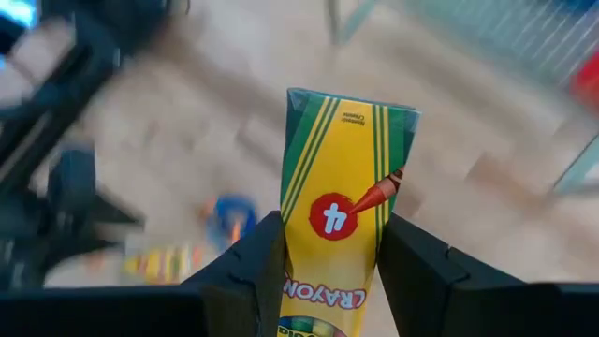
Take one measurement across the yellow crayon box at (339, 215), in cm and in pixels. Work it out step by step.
Real size ≈ 3.1 cm
Opposite edges: (281, 212), (386, 219)
Size in the image = √((386 - 281)² + (219 - 212)²) = 105 px
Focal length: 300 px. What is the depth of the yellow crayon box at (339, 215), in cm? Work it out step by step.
Depth = focal length × real size / size in the image = 300 × 3.1 / 105 = 8.9 cm
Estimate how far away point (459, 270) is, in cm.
6.3
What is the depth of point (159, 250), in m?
0.369
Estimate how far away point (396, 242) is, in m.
0.083
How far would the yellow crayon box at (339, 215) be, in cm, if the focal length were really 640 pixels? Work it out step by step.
Depth = focal length × real size / size in the image = 640 × 3.1 / 105 = 18.9 cm
